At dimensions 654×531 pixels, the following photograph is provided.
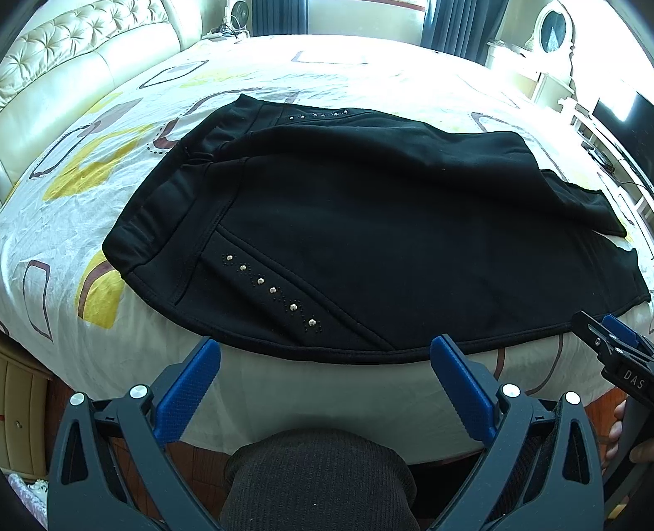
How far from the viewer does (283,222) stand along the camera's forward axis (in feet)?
0.68

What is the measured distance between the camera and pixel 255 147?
0.787 feet

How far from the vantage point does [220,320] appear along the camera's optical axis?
160 millimetres

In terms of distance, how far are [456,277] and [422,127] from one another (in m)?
0.22

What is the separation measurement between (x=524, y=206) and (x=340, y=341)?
0.899 ft

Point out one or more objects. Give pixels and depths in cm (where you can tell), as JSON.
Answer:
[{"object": "bed", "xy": [117, 171], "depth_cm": 27.0}, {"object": "cream tufted headboard", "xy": [75, 59]}, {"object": "nightstand", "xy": [17, 404]}]

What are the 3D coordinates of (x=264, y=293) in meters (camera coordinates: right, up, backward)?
(-0.043, -0.020, -0.172)

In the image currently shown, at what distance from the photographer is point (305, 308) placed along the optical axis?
16.9 cm

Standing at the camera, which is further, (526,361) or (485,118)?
(485,118)

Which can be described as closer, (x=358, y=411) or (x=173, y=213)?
(x=358, y=411)

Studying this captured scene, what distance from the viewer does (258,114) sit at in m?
0.31

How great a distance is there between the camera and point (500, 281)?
0.19 m

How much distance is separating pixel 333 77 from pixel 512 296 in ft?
1.82

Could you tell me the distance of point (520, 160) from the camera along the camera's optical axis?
0.766 feet

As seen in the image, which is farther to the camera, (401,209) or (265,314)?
(401,209)

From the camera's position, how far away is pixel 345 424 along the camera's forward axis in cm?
14.9

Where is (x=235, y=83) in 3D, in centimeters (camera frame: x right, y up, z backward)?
(-20.5, 41.3, -44.7)

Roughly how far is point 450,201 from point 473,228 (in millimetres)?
37
